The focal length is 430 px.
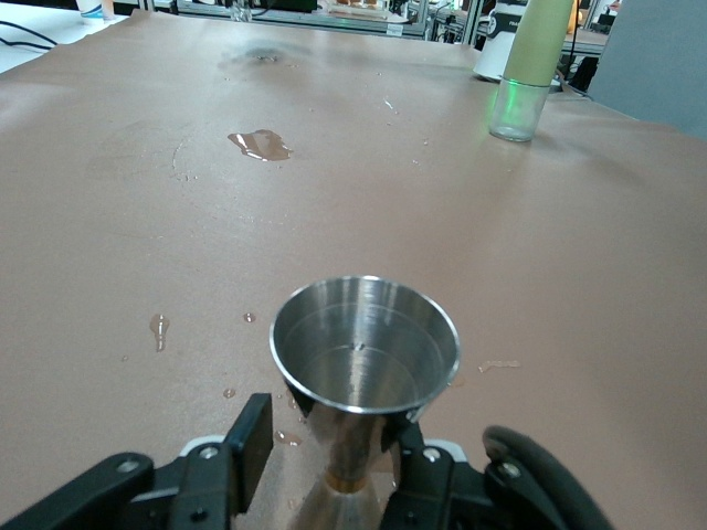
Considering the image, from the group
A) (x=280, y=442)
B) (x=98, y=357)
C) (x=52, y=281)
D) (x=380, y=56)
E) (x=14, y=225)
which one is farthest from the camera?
(x=380, y=56)

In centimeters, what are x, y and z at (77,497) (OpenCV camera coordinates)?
(-6.3, 5.1, 9.6)

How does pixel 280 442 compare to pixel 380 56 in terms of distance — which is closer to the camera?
pixel 280 442

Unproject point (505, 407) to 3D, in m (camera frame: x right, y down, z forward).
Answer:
(0.084, 0.079, 0.242)

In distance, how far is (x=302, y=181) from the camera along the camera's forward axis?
1.516 ft

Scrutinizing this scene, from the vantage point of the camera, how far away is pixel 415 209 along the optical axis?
438 mm

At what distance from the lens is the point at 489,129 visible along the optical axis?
0.69 meters

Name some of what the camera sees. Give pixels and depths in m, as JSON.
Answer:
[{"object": "steel jigger", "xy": [362, 359], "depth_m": 0.140}]

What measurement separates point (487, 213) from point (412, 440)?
1.176 feet

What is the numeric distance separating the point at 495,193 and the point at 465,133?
22.4 centimetres

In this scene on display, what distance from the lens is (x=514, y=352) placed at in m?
0.28

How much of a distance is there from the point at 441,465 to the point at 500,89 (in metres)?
0.67

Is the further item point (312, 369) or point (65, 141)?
point (65, 141)

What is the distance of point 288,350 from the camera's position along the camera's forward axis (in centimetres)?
12.4

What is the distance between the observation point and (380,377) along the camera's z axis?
138mm

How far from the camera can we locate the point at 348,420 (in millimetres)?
106

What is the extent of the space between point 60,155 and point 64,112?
0.521ft

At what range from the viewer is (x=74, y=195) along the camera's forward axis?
0.38 m
